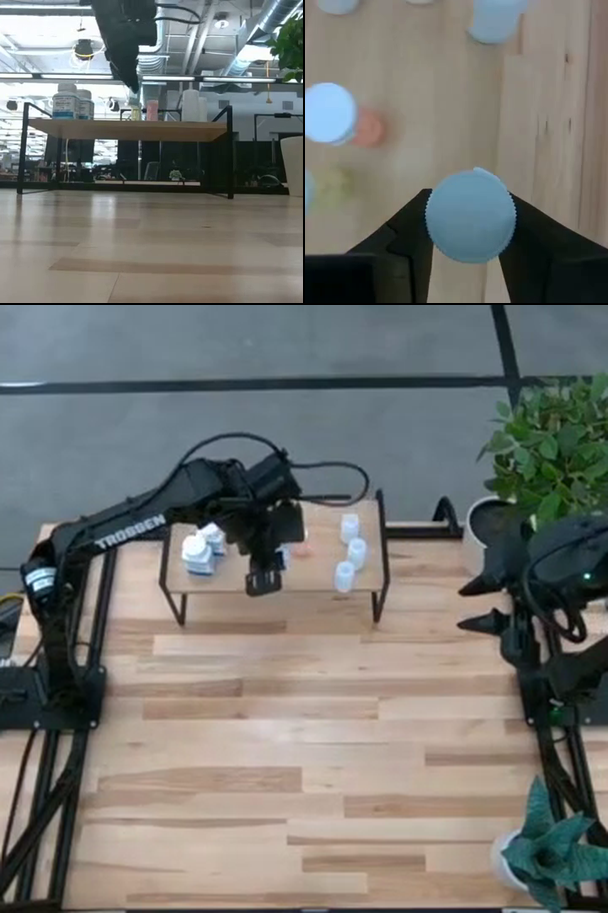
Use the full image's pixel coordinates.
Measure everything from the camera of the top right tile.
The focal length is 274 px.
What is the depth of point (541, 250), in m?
0.063
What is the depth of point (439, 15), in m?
0.178
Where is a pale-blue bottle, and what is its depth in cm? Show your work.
Position in the image: (470, 215)
Endpoints: (450, 175), (491, 259)
Size in pixels = sqrt((491 - 450)**2 + (259 - 175)**2) = 93 px
Actual size ~ 2.6 cm
Distance from the camera = focal length * actual size / size in pixels = 274 * 2.6 / 93 = 7.7 cm
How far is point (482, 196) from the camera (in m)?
0.078
